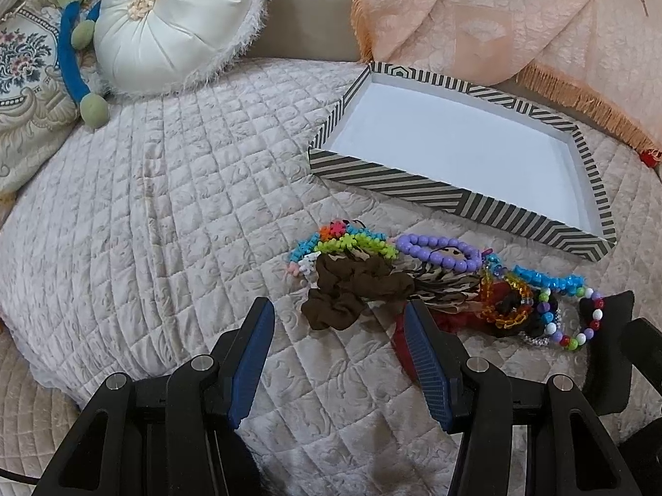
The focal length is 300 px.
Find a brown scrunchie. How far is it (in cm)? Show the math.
Position in the image: (345, 282)
Edge pixels: (309, 291), (410, 294)
Span in the image = sqrt((410 - 309)^2 + (294 - 291)^2) = 101 px
Actual span ≈ 6.8 cm
Depth = focal length * actual span / span in the image = 300 * 6.8 / 101 = 20.2 cm
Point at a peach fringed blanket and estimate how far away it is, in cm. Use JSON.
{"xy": [545, 19], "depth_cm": 29.5}
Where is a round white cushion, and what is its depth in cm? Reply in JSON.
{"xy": [183, 3], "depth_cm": 32.9}
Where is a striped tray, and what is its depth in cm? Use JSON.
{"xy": [474, 206], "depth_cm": 25.3}
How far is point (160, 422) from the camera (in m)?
0.062
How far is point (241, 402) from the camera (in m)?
0.070
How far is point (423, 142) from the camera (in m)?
0.331
